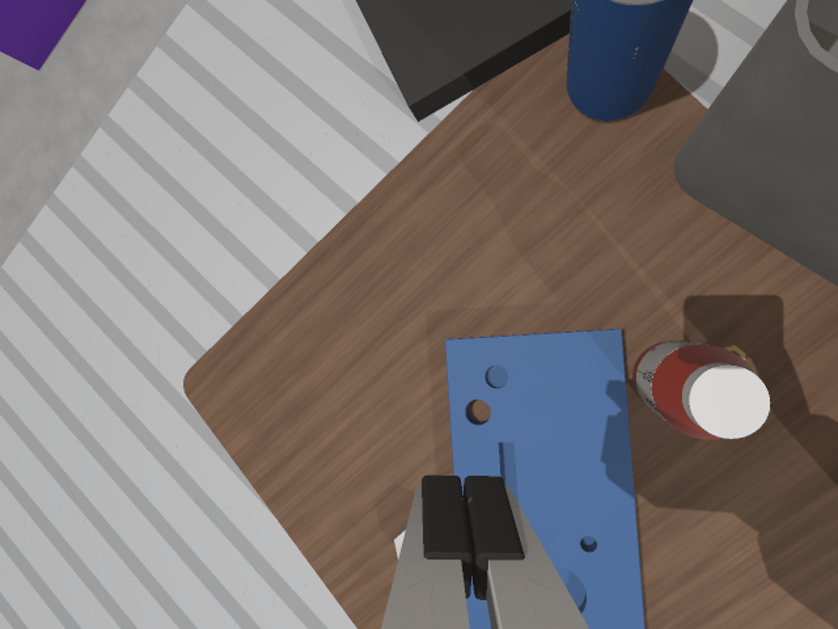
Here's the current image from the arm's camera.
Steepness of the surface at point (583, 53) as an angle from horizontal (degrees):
90
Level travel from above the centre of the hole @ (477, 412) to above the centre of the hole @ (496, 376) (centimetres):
2.5
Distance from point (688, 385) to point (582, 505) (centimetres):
12.5
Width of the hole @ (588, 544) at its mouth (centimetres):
1.0
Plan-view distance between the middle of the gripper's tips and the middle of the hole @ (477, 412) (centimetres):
3.5
